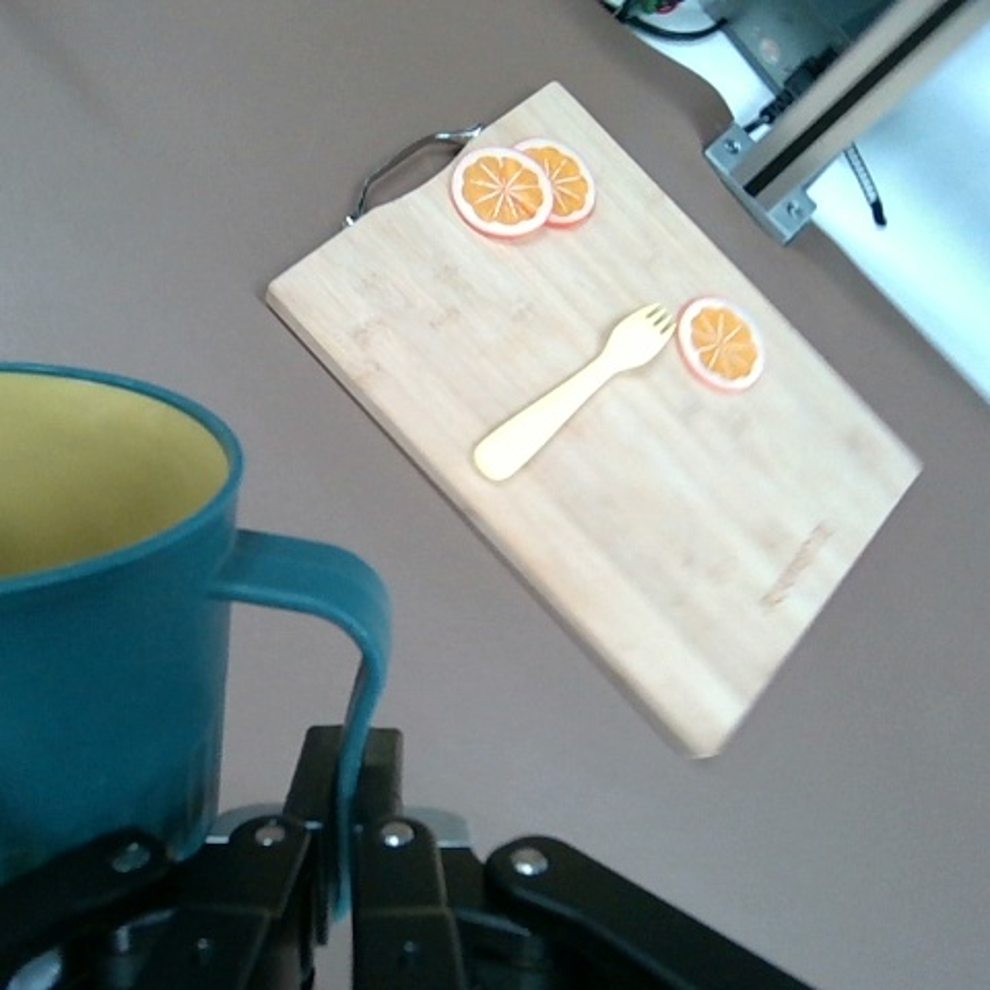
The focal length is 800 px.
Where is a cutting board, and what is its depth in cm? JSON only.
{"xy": [691, 520], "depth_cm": 43.4}
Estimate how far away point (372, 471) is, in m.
0.411
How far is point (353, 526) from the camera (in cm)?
40.1
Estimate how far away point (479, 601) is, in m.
0.409
